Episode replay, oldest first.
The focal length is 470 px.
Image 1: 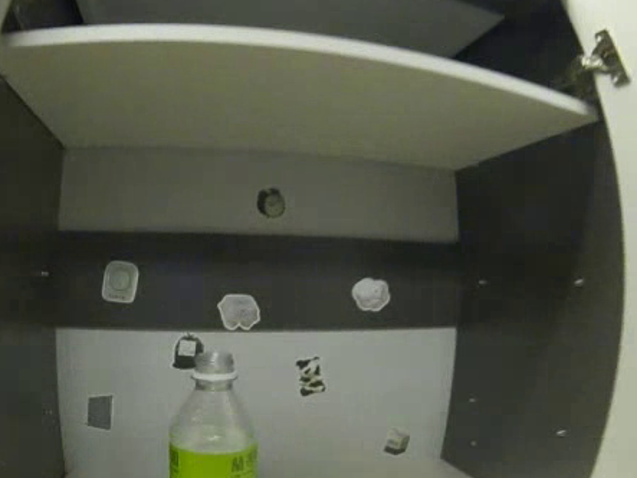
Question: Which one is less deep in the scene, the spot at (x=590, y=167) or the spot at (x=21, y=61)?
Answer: The spot at (x=21, y=61).

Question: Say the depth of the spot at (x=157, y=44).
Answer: Around 0.266 metres.

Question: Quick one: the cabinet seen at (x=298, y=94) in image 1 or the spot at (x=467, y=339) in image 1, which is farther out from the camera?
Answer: The spot at (x=467, y=339) in image 1.

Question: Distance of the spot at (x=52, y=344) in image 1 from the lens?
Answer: Around 0.404 metres.

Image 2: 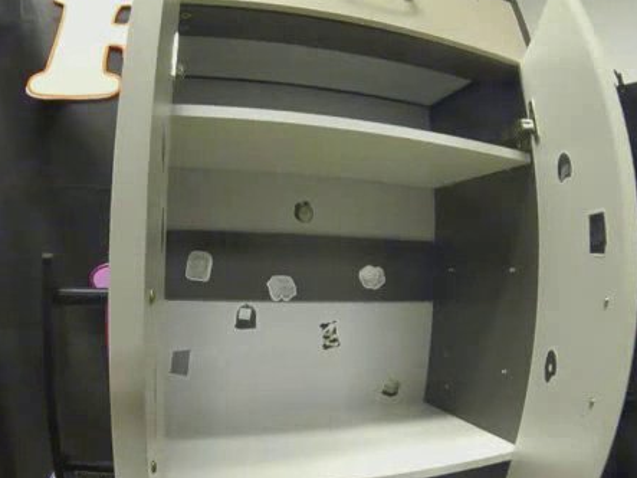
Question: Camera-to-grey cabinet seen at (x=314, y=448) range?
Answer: Around 0.547 metres.

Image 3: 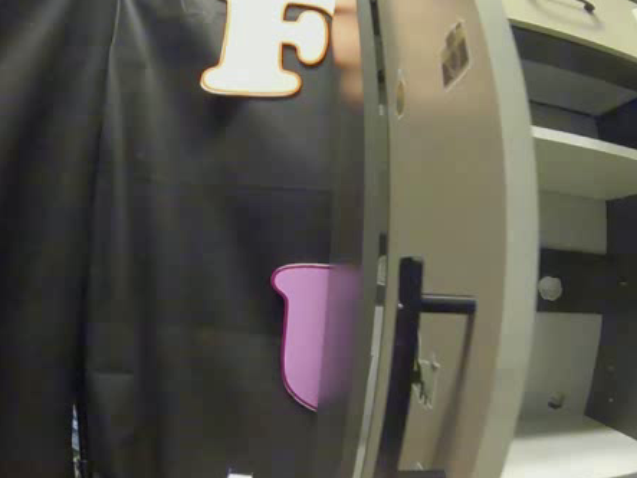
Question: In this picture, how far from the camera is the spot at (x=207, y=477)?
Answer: Around 0.724 metres.

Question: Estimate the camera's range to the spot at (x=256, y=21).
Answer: Around 0.762 metres.

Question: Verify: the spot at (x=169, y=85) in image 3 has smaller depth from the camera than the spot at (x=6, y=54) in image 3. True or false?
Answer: False.

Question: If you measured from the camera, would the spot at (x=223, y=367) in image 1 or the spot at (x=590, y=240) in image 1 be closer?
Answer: The spot at (x=223, y=367) in image 1.

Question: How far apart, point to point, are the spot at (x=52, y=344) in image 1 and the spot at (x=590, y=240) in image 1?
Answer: Around 0.536 metres.

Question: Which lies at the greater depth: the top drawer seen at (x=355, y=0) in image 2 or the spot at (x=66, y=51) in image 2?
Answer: The spot at (x=66, y=51) in image 2.

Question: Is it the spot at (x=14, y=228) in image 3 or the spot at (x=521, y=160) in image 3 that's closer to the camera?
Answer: The spot at (x=521, y=160) in image 3.

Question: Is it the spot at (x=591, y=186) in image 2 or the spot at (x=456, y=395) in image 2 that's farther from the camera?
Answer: The spot at (x=456, y=395) in image 2.

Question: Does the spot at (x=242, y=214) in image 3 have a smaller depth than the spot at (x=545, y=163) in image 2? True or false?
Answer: False.

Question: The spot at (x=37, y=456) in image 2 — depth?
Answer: Around 0.622 metres.

